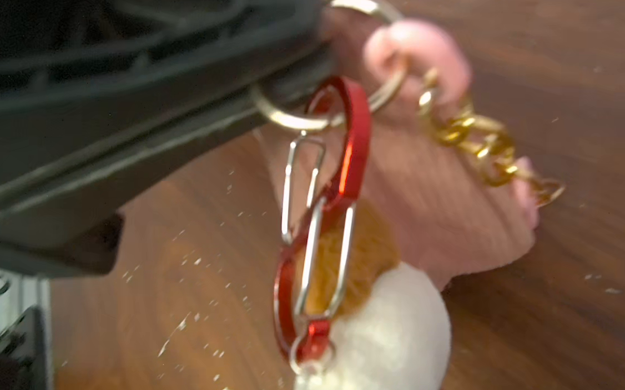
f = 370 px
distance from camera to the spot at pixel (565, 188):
0.20 meters
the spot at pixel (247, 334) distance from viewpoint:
0.27 meters
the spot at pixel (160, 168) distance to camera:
0.08 meters
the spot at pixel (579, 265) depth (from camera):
0.17 meters
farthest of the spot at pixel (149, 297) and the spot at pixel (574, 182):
The spot at pixel (149, 297)
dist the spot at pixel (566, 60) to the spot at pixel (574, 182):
0.10 meters
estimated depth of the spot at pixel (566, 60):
0.25 meters
